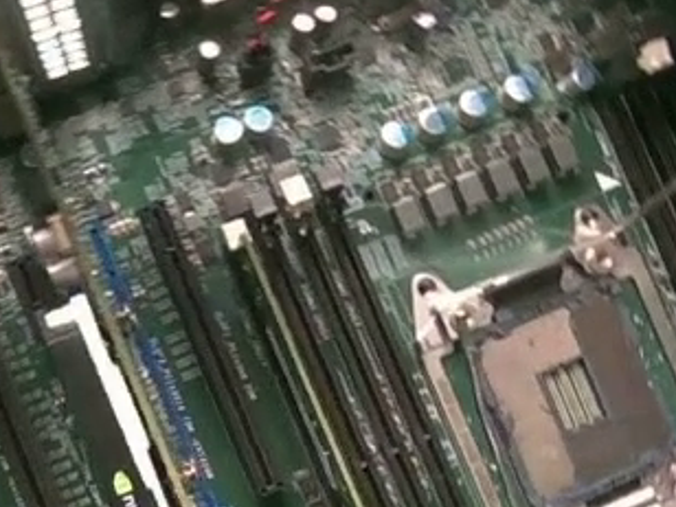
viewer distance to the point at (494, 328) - 26.5 centimeters.
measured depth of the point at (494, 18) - 28.5 centimeters.
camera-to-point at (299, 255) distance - 25.6 centimeters.
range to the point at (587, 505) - 26.1 centimeters.
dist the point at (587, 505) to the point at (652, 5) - 15.8 centimeters.
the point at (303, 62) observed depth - 26.5 centimeters.
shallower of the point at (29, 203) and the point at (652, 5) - The point at (29, 203).
